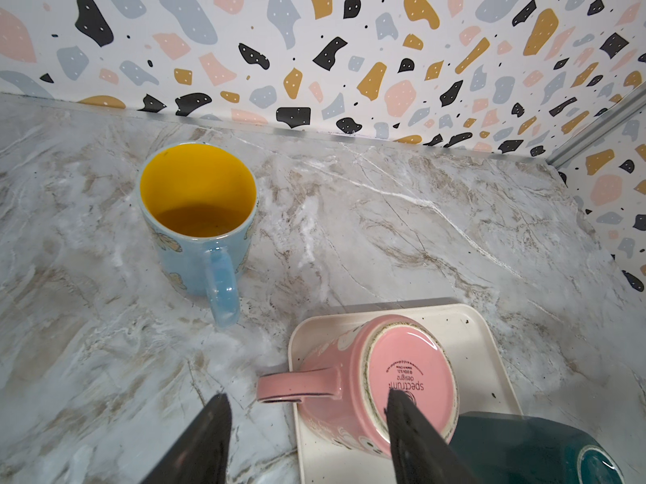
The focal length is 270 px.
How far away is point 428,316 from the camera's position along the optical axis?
0.35 m

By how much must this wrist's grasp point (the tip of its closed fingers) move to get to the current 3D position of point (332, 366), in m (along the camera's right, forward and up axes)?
(0.011, 0.095, -0.026)

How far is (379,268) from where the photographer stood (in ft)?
1.20

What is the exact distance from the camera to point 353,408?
0.532 ft

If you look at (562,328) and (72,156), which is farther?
(562,328)

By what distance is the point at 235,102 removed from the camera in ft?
1.32

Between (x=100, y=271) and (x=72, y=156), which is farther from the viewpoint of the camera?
(x=72, y=156)

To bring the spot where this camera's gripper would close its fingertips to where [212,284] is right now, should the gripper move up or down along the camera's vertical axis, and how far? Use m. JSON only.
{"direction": "up", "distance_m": 0.027}

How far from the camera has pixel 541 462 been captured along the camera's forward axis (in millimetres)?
214

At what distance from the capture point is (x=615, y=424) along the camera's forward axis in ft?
1.24

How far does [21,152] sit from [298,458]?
403mm

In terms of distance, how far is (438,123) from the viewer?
530 mm

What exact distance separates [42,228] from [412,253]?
42.5 cm

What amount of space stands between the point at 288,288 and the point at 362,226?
14.2cm

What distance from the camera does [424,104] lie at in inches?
19.20

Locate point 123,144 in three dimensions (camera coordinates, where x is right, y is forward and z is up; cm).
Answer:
(-24.1, 32.2, 10.9)

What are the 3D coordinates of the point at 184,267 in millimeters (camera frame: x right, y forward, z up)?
(-111, 213, -20)

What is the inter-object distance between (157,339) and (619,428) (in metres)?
0.59

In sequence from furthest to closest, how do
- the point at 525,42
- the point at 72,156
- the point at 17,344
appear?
the point at 525,42 > the point at 72,156 > the point at 17,344

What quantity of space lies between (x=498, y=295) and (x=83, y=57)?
612mm

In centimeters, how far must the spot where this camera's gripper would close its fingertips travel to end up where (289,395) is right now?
11.2

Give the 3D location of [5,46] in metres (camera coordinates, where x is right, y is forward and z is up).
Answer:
(-0.338, 0.285, 0.196)

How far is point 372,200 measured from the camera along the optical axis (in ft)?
1.37

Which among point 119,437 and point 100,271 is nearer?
point 119,437

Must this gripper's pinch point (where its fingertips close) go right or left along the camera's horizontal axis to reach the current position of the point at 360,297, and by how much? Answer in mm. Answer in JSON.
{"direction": "right", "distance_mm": 50}

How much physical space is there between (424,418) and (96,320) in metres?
0.28

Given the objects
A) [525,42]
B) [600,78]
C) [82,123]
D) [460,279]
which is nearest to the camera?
[82,123]
